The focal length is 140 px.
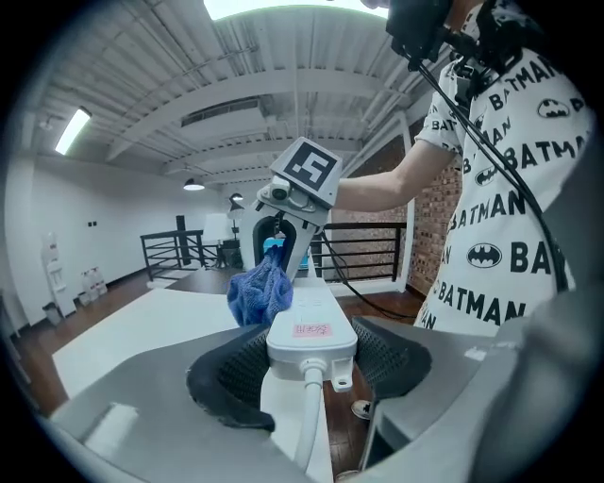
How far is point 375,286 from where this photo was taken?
1832 mm

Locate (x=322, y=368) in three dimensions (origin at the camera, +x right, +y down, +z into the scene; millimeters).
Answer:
(9, 66, 60)

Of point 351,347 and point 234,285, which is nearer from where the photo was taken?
point 351,347

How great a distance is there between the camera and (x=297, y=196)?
0.580 feet

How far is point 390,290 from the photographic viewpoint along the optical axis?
1.833 metres

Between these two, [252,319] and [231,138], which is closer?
[252,319]

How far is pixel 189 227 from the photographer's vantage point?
391.0cm

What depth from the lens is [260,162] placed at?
419.7cm

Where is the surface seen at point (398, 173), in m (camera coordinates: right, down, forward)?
(0.218, -0.166, 0.280)

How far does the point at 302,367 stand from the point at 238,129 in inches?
118.49

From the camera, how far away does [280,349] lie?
0.066 m

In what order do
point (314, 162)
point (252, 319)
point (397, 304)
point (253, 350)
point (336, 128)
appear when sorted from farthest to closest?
1. point (336, 128)
2. point (397, 304)
3. point (314, 162)
4. point (252, 319)
5. point (253, 350)

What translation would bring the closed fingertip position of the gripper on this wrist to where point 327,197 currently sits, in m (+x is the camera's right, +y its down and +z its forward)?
(0.019, -0.109, 0.057)

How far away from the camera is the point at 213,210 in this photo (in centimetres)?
480.2

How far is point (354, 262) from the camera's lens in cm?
206.6

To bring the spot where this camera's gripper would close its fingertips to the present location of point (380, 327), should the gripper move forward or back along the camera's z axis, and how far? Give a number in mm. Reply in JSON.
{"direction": "back", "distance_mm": 42}

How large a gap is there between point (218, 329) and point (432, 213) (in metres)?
2.102

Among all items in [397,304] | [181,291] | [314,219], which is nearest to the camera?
[314,219]

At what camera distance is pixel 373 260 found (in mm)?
2062

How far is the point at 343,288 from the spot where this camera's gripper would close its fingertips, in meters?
1.898

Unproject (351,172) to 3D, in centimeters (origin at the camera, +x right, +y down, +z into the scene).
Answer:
(133.7, -208.7, 379.7)

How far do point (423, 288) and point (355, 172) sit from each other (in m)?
3.330

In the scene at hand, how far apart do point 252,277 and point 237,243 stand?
117.9 centimetres

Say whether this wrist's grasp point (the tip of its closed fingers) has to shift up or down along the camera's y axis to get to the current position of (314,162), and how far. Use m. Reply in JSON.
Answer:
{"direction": "up", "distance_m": 0.153}

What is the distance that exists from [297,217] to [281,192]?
1.51 inches

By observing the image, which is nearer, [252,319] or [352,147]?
[252,319]

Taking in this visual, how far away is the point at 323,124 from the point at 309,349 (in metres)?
3.440
